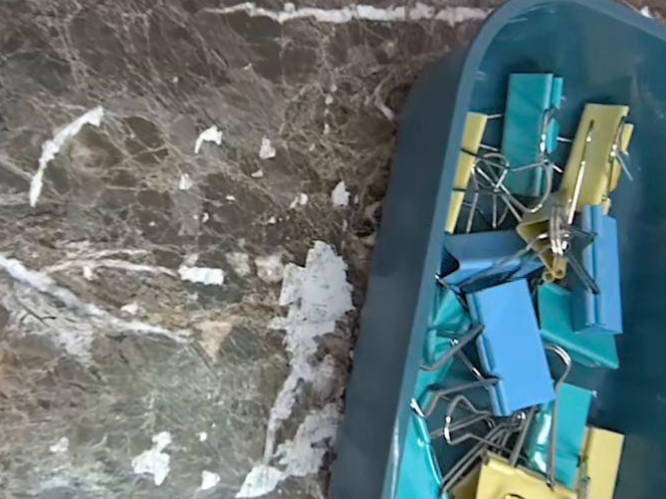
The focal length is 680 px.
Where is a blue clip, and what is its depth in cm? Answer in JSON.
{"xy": [502, 307], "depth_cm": 29.1}
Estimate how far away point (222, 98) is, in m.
0.271
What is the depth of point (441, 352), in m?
0.284
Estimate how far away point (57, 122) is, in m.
0.248
